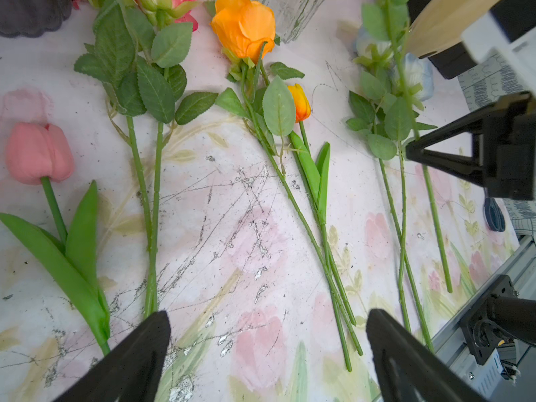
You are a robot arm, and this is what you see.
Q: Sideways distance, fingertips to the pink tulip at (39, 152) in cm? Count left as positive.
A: 16.4
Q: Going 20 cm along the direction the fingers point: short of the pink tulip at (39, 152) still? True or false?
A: False.
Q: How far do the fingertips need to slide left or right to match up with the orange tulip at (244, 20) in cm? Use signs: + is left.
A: 2.4
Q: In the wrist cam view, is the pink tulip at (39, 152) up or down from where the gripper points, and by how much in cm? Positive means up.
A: 4.1
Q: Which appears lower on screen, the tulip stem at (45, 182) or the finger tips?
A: The finger tips.
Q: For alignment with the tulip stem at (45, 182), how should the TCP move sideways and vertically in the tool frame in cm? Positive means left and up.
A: (16.8, 1.9)
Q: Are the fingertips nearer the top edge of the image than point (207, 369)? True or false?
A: True.
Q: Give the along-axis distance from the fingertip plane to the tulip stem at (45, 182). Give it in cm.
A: 9.5
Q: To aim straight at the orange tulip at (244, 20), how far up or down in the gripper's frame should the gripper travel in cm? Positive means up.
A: 13.4
